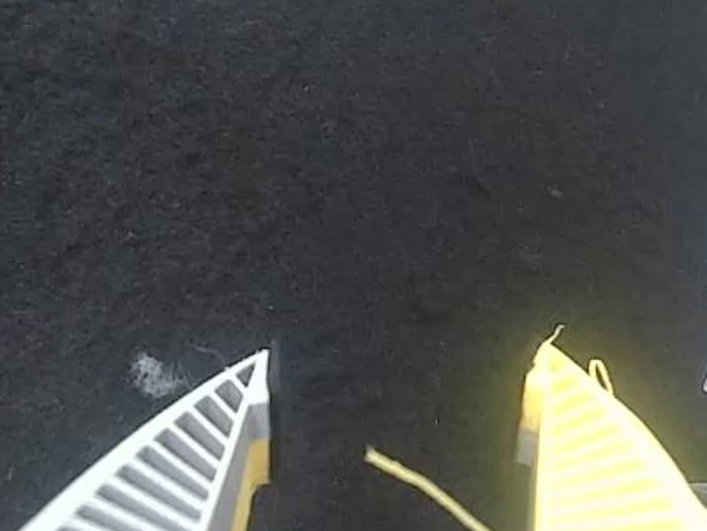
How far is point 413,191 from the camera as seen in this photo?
260 millimetres

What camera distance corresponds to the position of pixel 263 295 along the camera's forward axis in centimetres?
22.3

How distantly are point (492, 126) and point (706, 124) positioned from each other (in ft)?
0.34

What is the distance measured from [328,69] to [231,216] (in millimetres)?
75

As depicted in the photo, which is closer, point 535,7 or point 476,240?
point 476,240

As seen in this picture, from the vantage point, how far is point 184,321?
212 mm

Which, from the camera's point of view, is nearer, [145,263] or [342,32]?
[145,263]

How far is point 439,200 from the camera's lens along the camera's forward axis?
26.2cm

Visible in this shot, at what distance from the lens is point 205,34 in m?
0.27

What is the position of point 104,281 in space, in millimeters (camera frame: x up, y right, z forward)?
(-4, -65, 212)

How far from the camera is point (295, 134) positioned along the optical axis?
0.847 ft

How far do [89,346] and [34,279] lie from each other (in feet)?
0.08

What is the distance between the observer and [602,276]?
0.27m

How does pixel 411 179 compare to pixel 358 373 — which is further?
pixel 411 179

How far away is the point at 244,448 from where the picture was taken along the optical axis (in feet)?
0.39

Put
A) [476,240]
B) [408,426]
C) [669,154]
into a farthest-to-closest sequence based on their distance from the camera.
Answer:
[669,154] > [476,240] > [408,426]

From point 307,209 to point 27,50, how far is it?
97mm

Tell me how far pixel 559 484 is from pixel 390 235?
14.9cm

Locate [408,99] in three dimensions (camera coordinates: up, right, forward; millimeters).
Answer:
(59, 19, 283)

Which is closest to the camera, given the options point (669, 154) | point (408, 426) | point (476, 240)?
point (408, 426)

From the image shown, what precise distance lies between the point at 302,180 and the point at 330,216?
15mm

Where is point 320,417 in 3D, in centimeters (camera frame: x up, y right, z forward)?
(-3.9, -0.9, 20.9)

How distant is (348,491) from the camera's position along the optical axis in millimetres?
201
